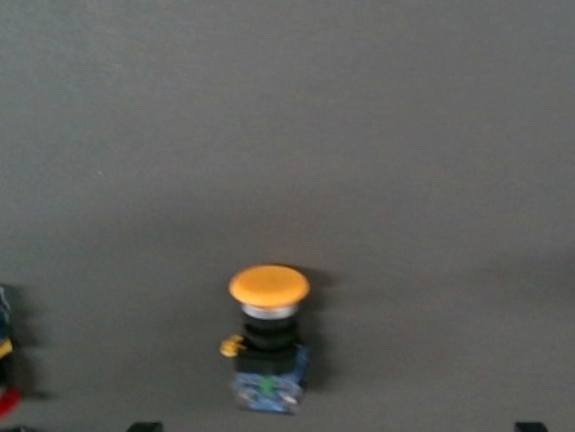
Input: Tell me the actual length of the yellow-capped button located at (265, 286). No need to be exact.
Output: 4 cm.
